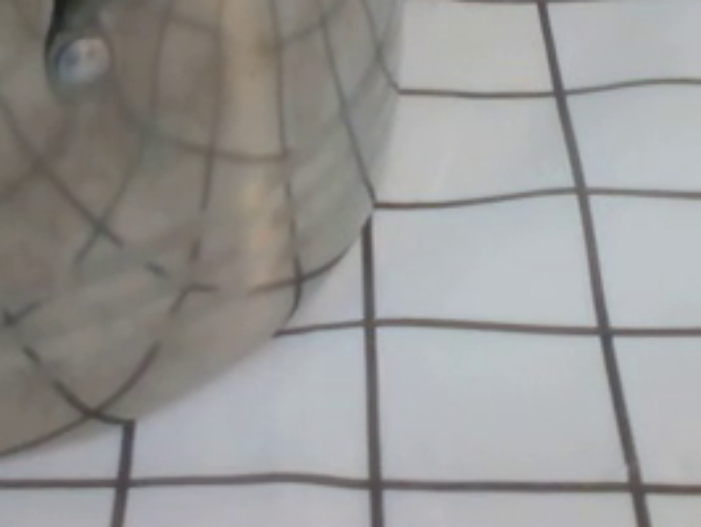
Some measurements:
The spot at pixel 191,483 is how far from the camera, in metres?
That's 0.320 metres.
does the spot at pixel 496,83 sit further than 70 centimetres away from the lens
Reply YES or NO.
NO
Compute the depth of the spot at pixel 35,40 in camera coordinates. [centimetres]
It's 24.1 centimetres away.
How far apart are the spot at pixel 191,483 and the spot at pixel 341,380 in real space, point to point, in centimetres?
Straight line: 4.1 centimetres.
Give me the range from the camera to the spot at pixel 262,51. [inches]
The camera is 11.0 inches from the spot at pixel 262,51.
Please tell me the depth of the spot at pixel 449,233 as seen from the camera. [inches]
14.7 inches.
